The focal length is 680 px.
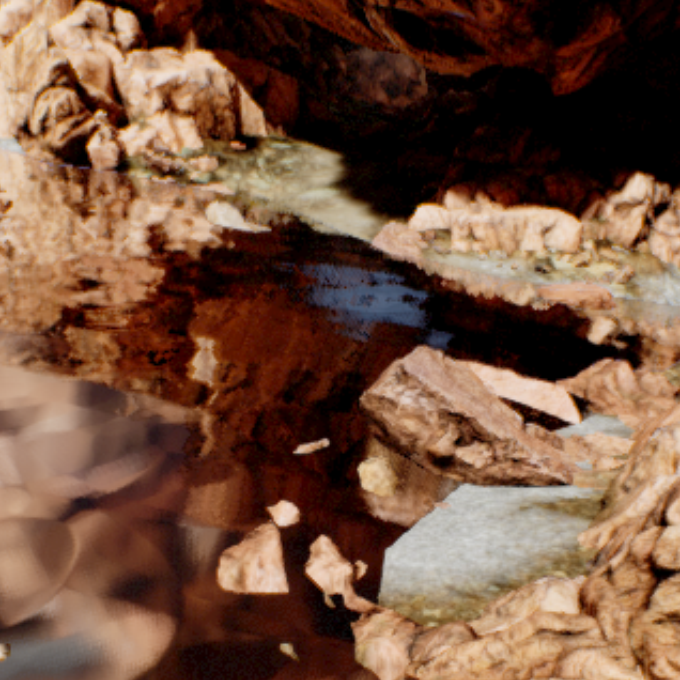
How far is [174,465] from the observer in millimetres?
13942

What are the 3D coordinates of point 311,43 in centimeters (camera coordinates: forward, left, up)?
(8274, 308, 3132)

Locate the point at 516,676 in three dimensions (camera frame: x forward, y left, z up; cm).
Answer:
(702, -197, -375)

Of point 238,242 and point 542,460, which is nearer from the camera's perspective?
point 542,460

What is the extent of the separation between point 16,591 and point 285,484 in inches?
223

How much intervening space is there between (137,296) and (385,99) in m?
62.8

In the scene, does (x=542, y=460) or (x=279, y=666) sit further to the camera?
(x=542, y=460)

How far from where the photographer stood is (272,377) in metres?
19.7

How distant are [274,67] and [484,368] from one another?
5806cm

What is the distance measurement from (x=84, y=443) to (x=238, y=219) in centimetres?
2863

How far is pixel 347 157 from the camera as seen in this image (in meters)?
62.5

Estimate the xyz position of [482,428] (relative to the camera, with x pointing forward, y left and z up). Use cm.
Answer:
(1481, -311, -202)

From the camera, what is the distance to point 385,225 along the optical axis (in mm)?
45080

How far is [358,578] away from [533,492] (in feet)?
16.9

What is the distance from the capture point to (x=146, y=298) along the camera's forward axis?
24991 millimetres

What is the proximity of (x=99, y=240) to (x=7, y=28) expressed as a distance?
37304 millimetres

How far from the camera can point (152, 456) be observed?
14.1 meters

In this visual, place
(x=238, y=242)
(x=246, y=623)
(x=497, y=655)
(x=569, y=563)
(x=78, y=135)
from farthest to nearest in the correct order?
(x=78, y=135)
(x=238, y=242)
(x=569, y=563)
(x=246, y=623)
(x=497, y=655)

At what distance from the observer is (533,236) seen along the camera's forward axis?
44289 mm

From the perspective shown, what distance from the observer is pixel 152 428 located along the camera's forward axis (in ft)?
50.2

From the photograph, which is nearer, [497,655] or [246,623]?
[497,655]

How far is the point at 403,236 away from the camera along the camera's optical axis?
44245 millimetres

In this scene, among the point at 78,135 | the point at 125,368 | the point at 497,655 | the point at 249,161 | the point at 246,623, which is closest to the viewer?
the point at 497,655
